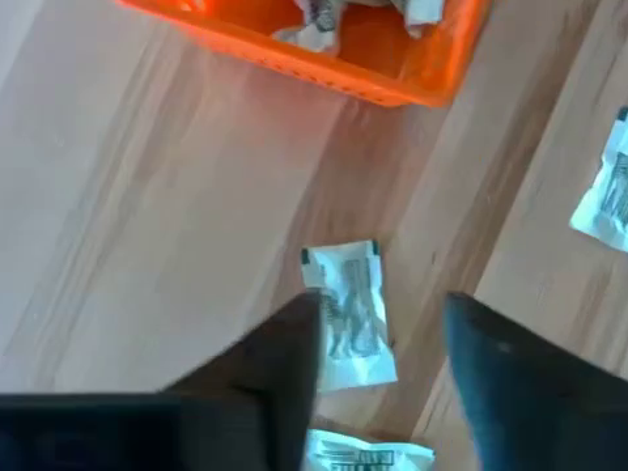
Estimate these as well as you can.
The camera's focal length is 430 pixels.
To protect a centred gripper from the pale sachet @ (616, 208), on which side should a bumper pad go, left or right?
right
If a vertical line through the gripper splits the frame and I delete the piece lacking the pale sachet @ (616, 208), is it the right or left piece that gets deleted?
left
